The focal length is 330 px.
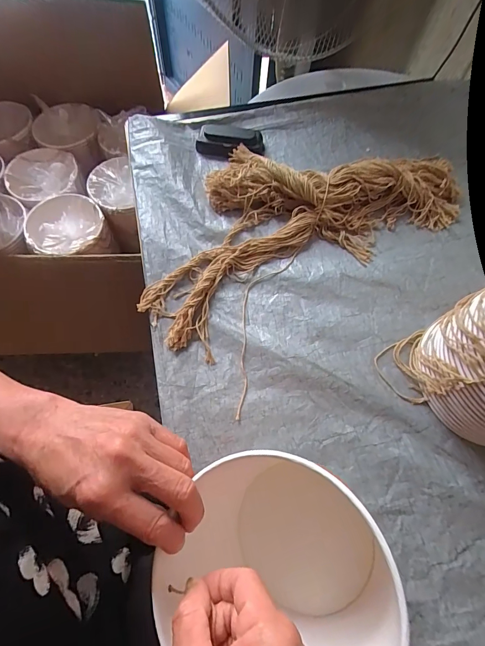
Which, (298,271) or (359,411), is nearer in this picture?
(359,411)

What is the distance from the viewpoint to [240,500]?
13.92 inches

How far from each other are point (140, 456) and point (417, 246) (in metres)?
0.472

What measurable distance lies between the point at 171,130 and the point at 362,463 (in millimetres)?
578

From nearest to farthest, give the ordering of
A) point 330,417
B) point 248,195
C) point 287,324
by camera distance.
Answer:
1. point 330,417
2. point 287,324
3. point 248,195

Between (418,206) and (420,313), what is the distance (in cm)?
18.0

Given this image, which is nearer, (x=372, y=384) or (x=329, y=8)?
(x=372, y=384)

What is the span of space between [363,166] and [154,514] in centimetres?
51.7

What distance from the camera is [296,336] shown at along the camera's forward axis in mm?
436

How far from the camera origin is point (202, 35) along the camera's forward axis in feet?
4.454

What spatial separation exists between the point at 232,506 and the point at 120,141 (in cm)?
82.6

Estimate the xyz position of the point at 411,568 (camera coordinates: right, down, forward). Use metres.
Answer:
(0.172, 0.251, 0.341)

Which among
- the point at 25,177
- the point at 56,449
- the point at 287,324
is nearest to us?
the point at 56,449

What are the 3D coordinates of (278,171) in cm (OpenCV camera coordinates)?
(5.3, -22.3, 49.2)

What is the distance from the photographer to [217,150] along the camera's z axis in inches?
21.92

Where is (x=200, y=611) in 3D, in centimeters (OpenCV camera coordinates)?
(-2.6, 17.7, 20.5)

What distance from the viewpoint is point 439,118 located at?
0.605 m

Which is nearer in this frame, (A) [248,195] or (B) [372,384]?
(B) [372,384]

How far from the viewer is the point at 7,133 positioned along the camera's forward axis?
2.608ft

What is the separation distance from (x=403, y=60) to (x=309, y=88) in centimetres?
46.9

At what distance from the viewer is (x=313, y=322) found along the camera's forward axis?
17.56 inches

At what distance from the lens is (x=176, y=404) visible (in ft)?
1.313

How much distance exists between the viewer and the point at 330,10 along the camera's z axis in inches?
34.33
